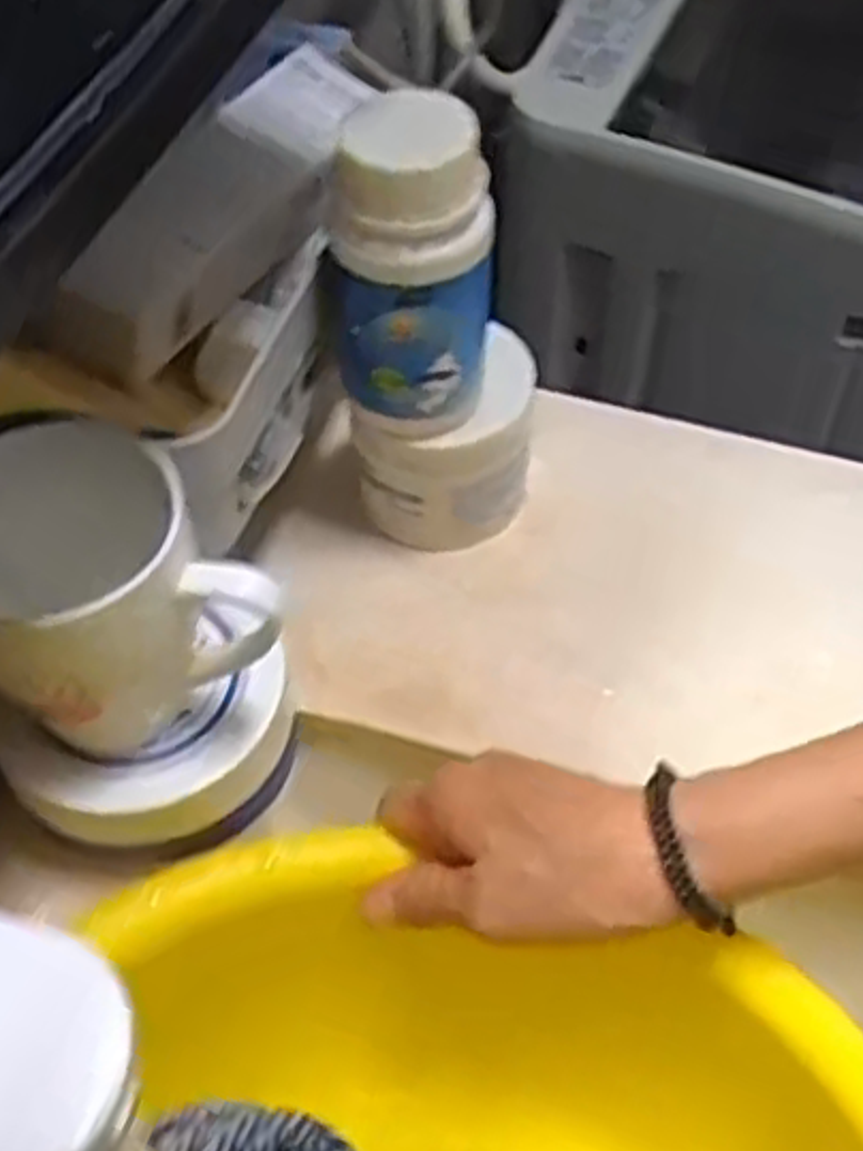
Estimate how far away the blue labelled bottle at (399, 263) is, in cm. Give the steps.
Endpoints: (410, 89), (410, 437)
Actual span ≈ 13.7 cm
Apparent span = 437 - 89 = 348 px
Focal length ≈ 1210 px
Distance from the camera = focal length · actual span / apparent span = 1210 · 13.7 / 348 = 47.6 cm
